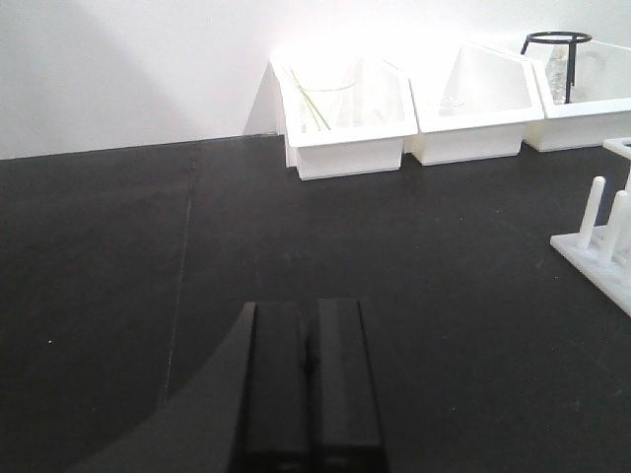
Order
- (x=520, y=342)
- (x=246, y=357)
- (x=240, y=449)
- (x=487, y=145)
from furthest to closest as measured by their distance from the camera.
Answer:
(x=487, y=145) → (x=520, y=342) → (x=246, y=357) → (x=240, y=449)

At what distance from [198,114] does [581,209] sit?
53.3 cm

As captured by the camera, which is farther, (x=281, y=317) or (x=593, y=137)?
(x=593, y=137)

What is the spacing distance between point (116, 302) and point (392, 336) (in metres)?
0.231

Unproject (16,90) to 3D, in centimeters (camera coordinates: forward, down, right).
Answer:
(69.9, -17.6, -40.8)

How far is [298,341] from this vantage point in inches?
3.85

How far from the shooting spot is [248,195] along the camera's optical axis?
0.578 meters

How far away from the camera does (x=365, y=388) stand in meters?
0.083

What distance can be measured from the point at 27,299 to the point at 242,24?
0.468m

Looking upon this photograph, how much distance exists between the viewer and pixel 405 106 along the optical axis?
1.918 feet

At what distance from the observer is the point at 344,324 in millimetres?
102

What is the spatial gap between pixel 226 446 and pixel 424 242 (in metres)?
0.417

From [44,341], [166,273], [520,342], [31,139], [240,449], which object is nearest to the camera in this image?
[240,449]

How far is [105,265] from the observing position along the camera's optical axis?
0.464 metres

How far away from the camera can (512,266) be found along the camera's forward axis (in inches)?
16.56

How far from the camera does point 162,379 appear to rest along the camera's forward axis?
1.091ft

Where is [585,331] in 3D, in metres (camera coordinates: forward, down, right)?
(0.346, 0.084, 0.200)

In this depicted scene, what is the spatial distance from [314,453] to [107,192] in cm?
59.4

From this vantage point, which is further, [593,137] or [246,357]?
[593,137]

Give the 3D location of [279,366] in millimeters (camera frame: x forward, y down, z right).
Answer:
(91, 29, -4)

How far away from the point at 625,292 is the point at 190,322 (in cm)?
33.5

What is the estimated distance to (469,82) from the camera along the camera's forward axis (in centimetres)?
74.9

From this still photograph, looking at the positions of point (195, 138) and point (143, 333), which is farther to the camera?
point (195, 138)
